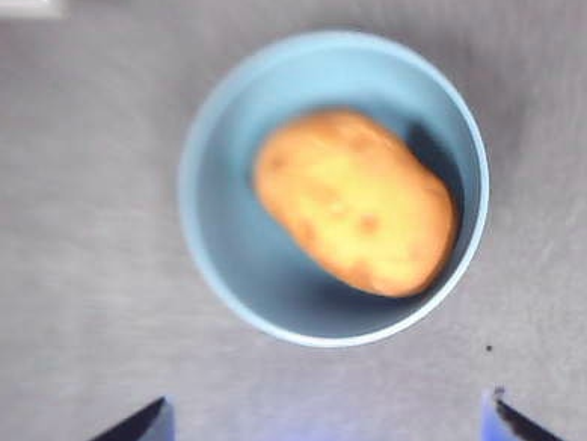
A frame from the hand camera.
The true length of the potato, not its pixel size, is 9cm.
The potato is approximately 6cm in width.
